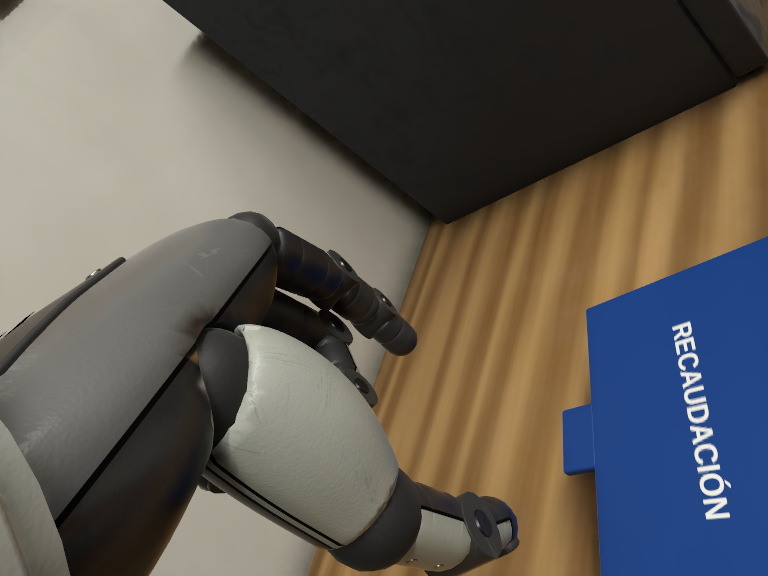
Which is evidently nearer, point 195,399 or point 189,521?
point 195,399

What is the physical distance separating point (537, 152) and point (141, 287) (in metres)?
0.542

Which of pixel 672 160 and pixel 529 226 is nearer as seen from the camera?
pixel 672 160

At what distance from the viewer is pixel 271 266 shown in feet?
0.340

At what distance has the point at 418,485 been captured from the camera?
0.332 ft

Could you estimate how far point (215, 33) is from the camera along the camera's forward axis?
1.838 feet

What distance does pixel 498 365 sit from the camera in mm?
483

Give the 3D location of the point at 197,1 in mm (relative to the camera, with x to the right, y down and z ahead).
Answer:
(-190, -291, 533)

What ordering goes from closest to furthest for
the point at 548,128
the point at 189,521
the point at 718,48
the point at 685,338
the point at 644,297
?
the point at 685,338
the point at 644,297
the point at 718,48
the point at 189,521
the point at 548,128

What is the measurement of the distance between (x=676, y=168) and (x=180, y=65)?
0.525 metres

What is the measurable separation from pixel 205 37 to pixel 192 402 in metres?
0.665

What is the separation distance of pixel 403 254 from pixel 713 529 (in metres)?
0.535

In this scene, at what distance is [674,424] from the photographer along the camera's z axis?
0.264m

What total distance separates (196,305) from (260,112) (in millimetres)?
619

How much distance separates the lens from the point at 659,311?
0.306 m

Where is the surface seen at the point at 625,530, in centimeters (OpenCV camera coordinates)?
(11.8, 11.8, 25.5)

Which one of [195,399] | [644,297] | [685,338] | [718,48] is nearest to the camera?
[195,399]

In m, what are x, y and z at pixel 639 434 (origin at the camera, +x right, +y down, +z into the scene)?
(0.134, 0.077, 0.275)

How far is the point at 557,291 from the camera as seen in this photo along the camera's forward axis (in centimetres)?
47.4

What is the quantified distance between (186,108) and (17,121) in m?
0.163

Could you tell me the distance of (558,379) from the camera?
0.418 metres

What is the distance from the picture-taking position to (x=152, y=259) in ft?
0.278

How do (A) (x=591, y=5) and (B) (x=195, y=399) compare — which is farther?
(A) (x=591, y=5)
